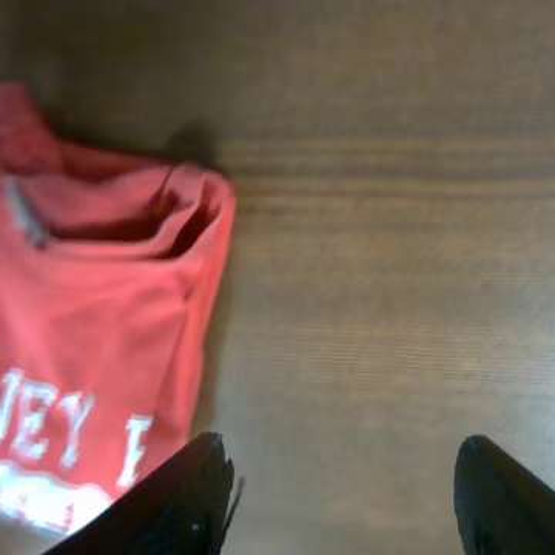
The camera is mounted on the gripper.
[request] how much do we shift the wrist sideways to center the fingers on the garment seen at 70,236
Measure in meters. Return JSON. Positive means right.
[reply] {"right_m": -0.133}
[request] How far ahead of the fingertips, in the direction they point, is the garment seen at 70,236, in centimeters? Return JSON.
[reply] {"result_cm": 15.6}
